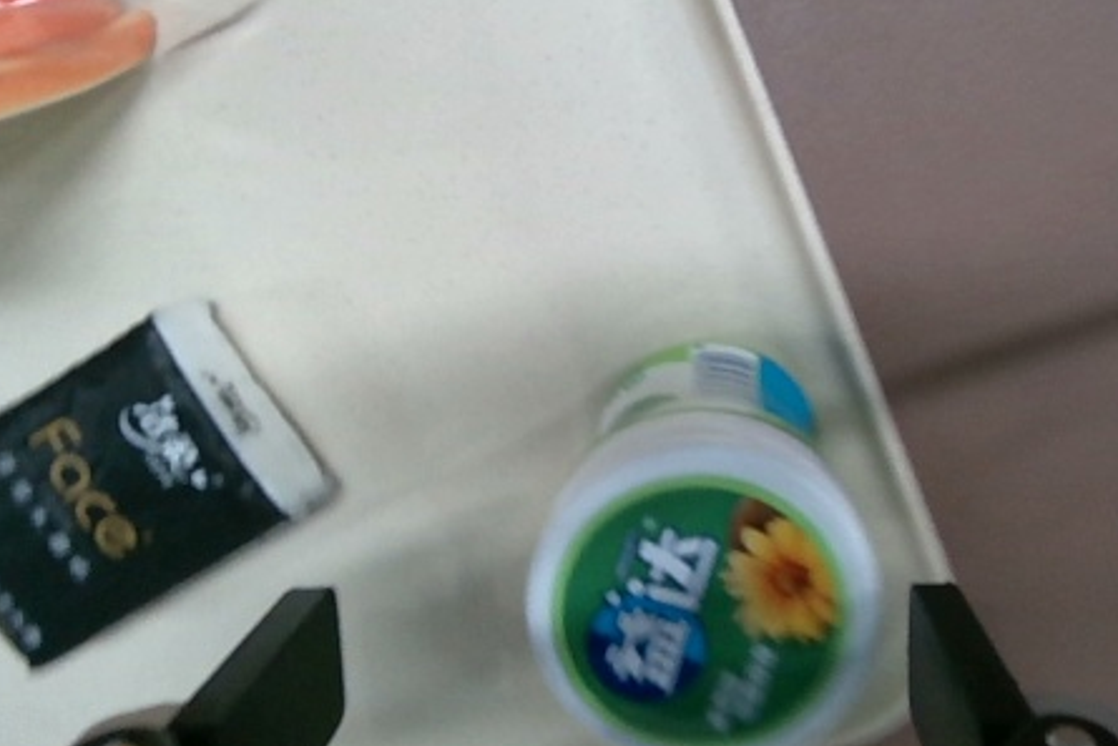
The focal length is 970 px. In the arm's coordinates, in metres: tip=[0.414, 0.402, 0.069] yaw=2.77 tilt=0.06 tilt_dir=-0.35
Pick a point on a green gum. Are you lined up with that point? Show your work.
Green gum: pixel (707, 596)
Where the gripper would land: (635, 590)
Offset right in the picture ≈ 0.011 m
Offset up in the picture ≈ -0.001 m
Picture right, in the arm's axes = (cos(yaw), sin(yaw)) = (cos(2.77), sin(2.77)) = (-0.932, 0.363)
Picture up, in the arm's axes = (-sin(yaw), cos(yaw)) = (-0.363, -0.932)
Move = offset right · picture right + offset up · picture up = 0.011 · (-0.932, 0.363) + (-0.001) · (-0.363, -0.932) = (-0.010, 0.005) m
Target = tip + move = (0.414, 0.402) + (-0.010, 0.005) = (0.404, 0.407) m
Length of the move = √((-0.010)² + 0.005²) = 0.011 m
Lined up (within 0.02 m)? 0.011 < 0.02, so yes
